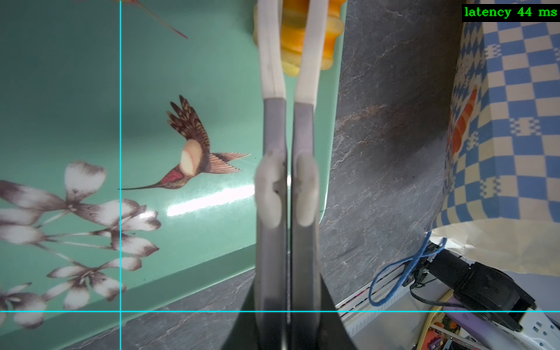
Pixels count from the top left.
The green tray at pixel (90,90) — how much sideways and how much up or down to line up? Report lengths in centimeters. left by 10.0 / up by 7.7
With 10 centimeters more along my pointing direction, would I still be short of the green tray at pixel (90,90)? No.
